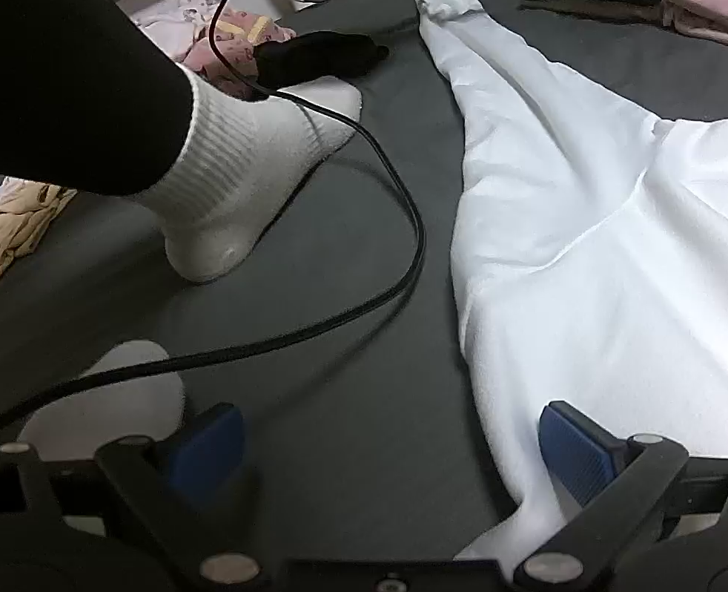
Prompt: How far does the garment at pixel x=715, y=285 lie from the point of view of this shot? In centimeters, please.
Response: 17.1cm

Prompt: distance camera pixel x=375, y=311
In centimeters, please.
Response: 25.3cm

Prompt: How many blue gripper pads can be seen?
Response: Two

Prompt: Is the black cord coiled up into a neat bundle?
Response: No

Prompt: From where this photo was taken, how far away is pixel x=257, y=496? In centimeters, please.
Response: 19.9cm

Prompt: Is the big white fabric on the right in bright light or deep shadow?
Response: Bright light

Prompt: Report the depth value at the spot at pixel x=368, y=359. In centimeters, please.
Response: 23.1cm

